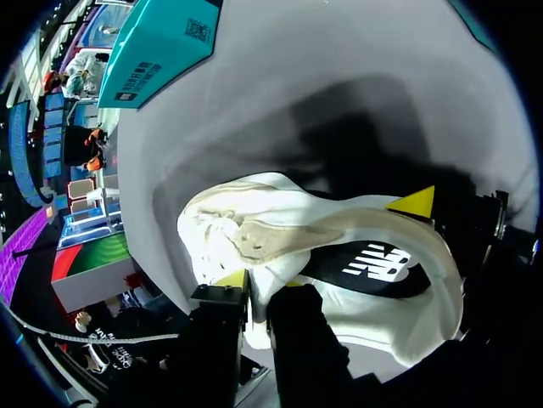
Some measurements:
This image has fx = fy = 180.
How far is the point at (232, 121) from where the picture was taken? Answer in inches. 8.1
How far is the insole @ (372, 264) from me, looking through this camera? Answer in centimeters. 11.1
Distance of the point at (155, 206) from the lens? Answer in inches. 14.5
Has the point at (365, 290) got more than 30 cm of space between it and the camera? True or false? false
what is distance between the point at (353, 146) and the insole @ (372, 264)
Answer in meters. 0.100
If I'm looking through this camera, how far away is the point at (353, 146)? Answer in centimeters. 13.9
